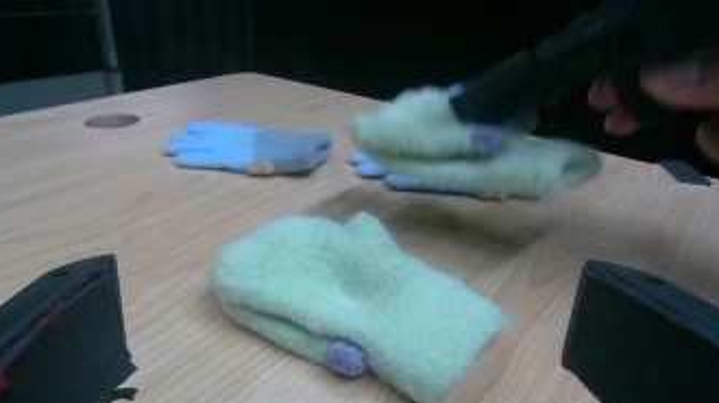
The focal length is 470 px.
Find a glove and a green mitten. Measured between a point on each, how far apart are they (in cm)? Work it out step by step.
Glove: pixel (238, 147), depth: about 36.2 cm
Green mitten: pixel (319, 282), depth: about 19.4 cm
Gap across the image: about 11.1 cm
Depth gap = 36.2 - 19.4 = 16.8 cm
Distance = sqrt(gap across the image^2 + depth gap^2) = sqrt(11.1^2 + 16.8^2) = 20.1 cm
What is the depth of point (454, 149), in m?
0.229
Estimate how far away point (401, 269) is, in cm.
20.0
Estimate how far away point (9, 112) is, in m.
1.507
